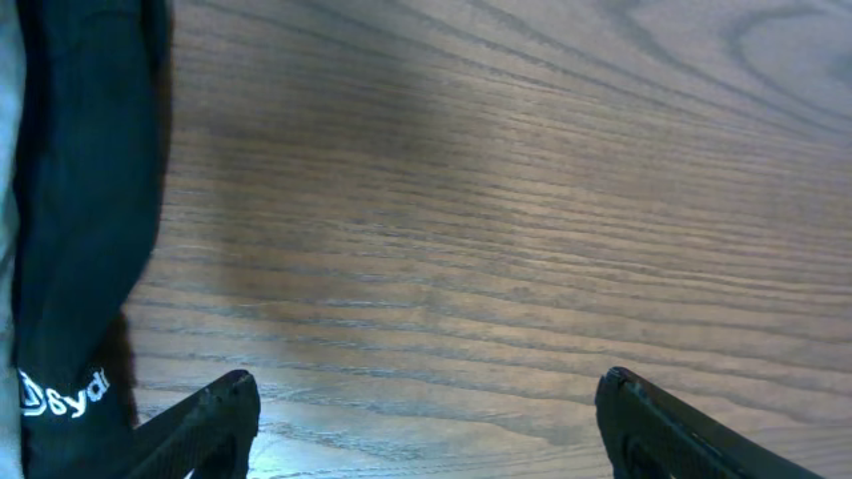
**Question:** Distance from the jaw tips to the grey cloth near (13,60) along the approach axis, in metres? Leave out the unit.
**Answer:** 0.080

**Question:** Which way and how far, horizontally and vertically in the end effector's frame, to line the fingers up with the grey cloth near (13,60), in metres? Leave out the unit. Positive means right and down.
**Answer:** (-0.135, -0.063)

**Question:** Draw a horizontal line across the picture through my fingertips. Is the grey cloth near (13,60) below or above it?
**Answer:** above

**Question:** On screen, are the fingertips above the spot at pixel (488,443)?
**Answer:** yes

